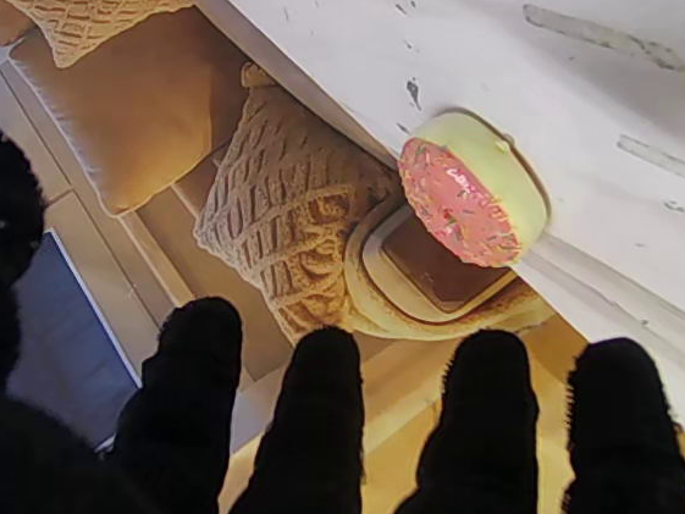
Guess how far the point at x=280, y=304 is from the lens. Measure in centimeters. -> 54 centimeters.
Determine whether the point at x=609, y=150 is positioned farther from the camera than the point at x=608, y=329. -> No.
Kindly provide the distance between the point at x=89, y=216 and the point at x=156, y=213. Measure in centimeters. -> 7 centimeters.
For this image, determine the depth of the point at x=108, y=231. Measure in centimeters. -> 60 centimeters.
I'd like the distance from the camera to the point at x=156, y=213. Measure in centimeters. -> 61 centimeters.
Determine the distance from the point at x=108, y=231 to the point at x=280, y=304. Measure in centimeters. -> 19 centimeters.
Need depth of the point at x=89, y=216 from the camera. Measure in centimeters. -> 62 centimeters.
